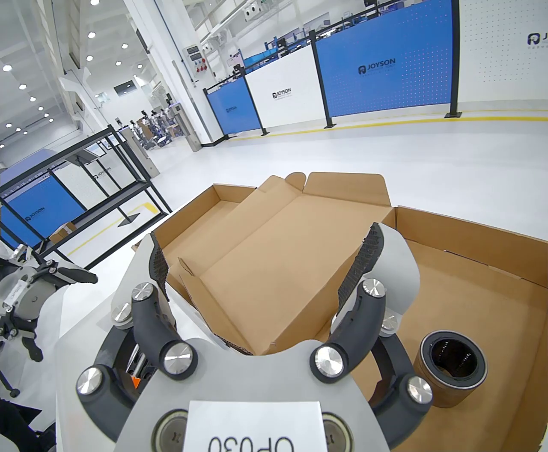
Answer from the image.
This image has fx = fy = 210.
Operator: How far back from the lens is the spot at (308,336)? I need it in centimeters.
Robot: Approx. 27.5 centimeters
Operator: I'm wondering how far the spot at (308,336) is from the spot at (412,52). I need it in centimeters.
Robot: Approx. 272.0 centimeters
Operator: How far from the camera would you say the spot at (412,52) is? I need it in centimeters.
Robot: Approx. 179.8 centimeters
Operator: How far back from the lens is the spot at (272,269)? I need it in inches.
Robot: Approx. 13.2 inches
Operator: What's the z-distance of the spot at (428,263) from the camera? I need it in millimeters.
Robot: Approx. 301 millimeters
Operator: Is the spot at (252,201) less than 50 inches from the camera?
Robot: Yes
